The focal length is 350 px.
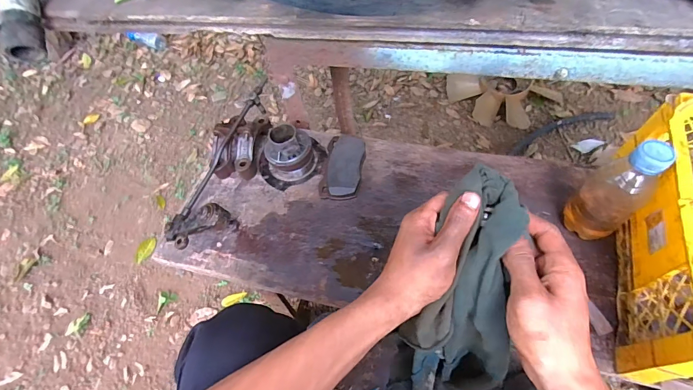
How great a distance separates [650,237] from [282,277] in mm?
456

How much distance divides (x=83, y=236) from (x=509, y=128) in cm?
130.8

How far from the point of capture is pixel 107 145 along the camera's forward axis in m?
1.157

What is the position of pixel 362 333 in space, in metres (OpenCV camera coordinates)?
(0.014, 0.119, 0.299)

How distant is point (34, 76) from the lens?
1.260m

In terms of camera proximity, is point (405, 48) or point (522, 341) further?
point (405, 48)

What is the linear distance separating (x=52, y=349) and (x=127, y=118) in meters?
0.731

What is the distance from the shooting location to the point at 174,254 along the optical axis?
51.6 cm

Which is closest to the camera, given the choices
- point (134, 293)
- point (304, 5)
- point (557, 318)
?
point (557, 318)

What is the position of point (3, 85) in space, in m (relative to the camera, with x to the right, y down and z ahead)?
(-1.233, -0.393, 1.248)

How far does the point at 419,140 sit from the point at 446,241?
2.817ft

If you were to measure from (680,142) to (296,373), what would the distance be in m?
0.470

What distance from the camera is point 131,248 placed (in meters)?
0.992

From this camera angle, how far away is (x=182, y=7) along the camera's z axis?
48.8cm

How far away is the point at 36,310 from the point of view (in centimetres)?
89.5

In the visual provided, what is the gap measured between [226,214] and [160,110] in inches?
36.44

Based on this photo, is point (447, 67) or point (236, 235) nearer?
point (447, 67)

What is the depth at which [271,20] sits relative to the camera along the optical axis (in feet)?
1.507

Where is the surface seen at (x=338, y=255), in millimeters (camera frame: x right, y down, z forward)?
(-12, 87, 493)

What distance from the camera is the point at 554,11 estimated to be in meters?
0.409

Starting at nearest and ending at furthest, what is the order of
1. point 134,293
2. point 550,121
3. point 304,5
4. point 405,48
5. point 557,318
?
point 557,318, point 304,5, point 405,48, point 134,293, point 550,121

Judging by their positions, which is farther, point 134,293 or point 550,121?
point 550,121

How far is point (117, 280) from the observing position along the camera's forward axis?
936 mm
